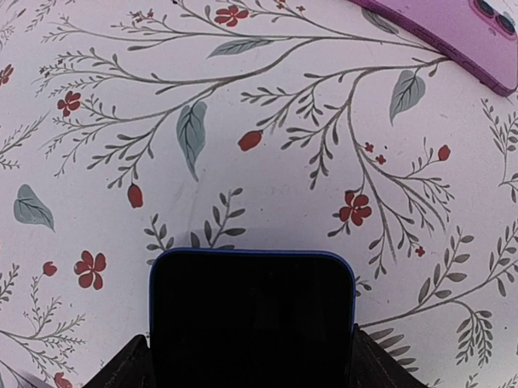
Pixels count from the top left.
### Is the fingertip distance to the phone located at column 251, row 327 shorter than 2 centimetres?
Yes

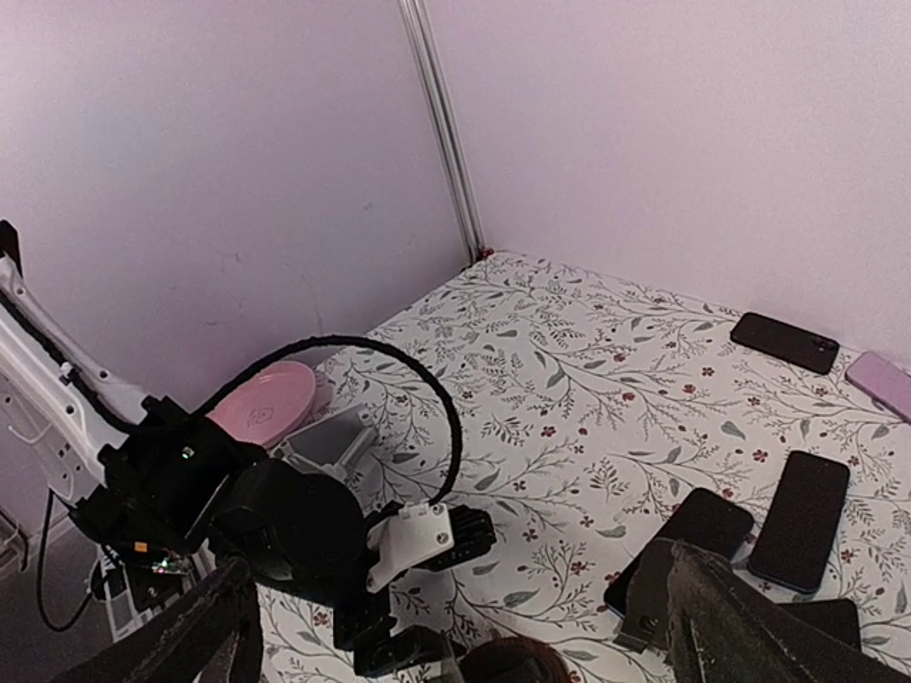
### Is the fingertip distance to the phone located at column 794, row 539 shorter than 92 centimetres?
Yes

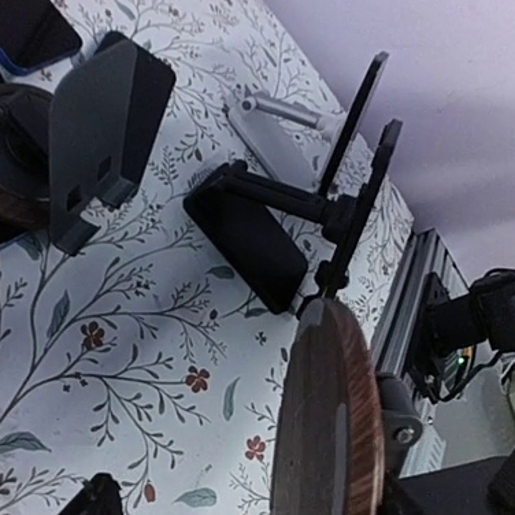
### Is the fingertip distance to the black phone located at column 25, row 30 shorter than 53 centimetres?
Yes

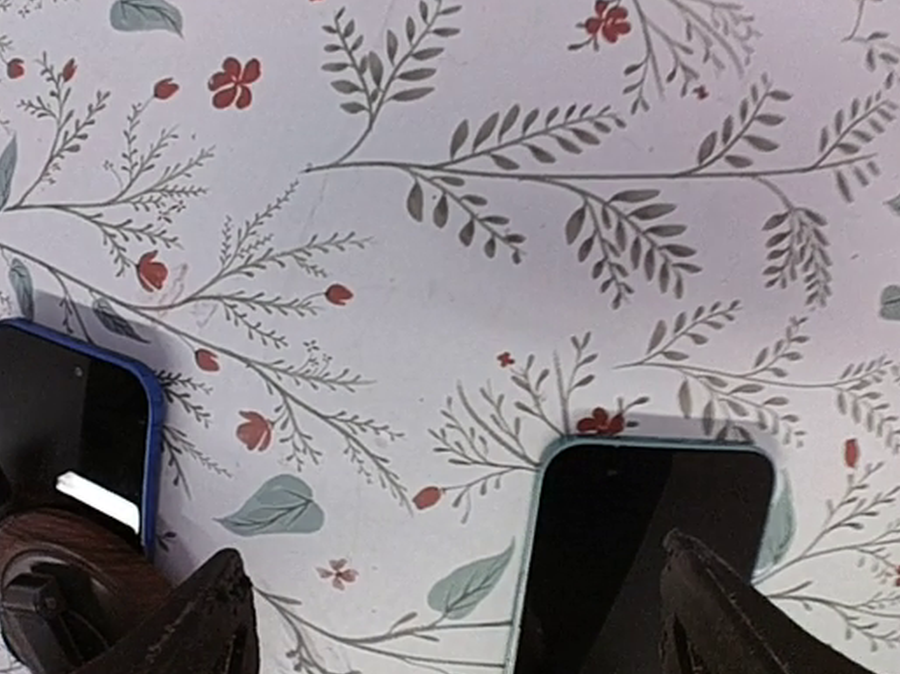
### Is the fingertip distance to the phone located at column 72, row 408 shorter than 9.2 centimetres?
No

